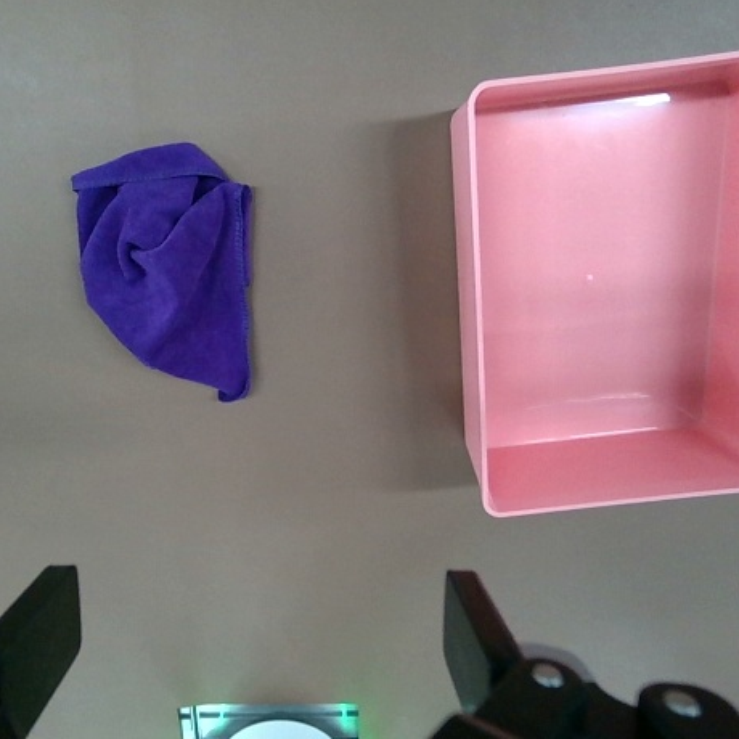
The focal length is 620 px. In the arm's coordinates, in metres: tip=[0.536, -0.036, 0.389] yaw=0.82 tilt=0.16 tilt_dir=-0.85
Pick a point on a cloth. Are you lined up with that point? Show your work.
Cloth: at (161, 212)
Going straight down, the gripper lands at: (298, 300)
Offset right in the picture ≈ -0.105 m
Offset up in the picture ≈ 0.079 m
Picture right, in the arm's axes = (cos(yaw), sin(yaw)) = (cos(0.82), sin(0.82)) = (0.682, 0.731)
Picture up, in the arm's axes = (-sin(yaw), cos(yaw)) = (-0.731, 0.682)
Move = offset right * picture right + offset up * picture up = -0.105 * (0.682, 0.731) + 0.079 * (-0.731, 0.682) = (-0.129, -0.023) m
Target = tip + move = (0.536, -0.036) + (-0.129, -0.023) = (0.407, -0.059) m
Distance to move = sqrt((-0.129)^2 + (-0.023)^2) = 0.131 m
Lined up (within 0.02 m)? 0.131 >= 0.02, so no
